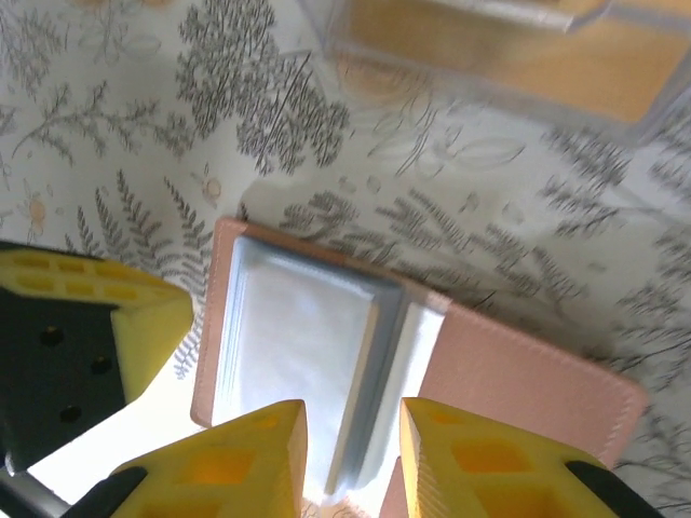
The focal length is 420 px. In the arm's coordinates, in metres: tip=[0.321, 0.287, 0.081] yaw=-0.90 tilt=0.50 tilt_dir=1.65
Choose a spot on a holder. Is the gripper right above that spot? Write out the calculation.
Holder: at (509, 43)
Going straight down, the gripper lands at: (420, 336)
Offset right in the image ≈ 0.025 m
Offset up in the image ≈ 0.093 m
Image right, in the arm's axes = (cos(yaw), sin(yaw)) = (cos(-0.90), sin(-0.90)) = (0.622, -0.783)
Image up, in the arm's axes = (-sin(yaw), cos(yaw)) = (0.783, 0.622)
Move = offset right * image right + offset up * image up = 0.025 * (0.622, -0.783) + 0.093 * (0.783, 0.622) = (0.088, 0.038) m
New position = tip + move = (0.321, 0.287) + (0.088, 0.038) = (0.409, 0.325) m
Distance to move = sqrt(0.088^2 + 0.038^2) = 0.096 m
Lined up (within 0.02 m)? 0.096 >= 0.02, so no
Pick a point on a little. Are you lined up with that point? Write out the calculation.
Little: at (351, 432)
Going straight down, the gripper lands at: (420, 336)
Offset right in the image ≈ -0.025 m
Offset up in the image ≈ -0.041 m
Image right, in the arm's axes = (cos(yaw), sin(yaw)) = (cos(-0.90), sin(-0.90)) = (0.622, -0.783)
Image up, in the arm's axes = (-sin(yaw), cos(yaw)) = (0.783, 0.622)
Move = offset right * image right + offset up * image up = -0.025 * (0.622, -0.783) + (-0.041) * (0.783, 0.622) = (-0.048, -0.006) m
New position = tip + move = (0.321, 0.287) + (-0.048, -0.006) = (0.273, 0.281) m
Distance to move = sqrt((-0.048)^2 + (-0.006)^2) = 0.048 m
Lined up (within 0.02 m)? 0.048 >= 0.02, so no
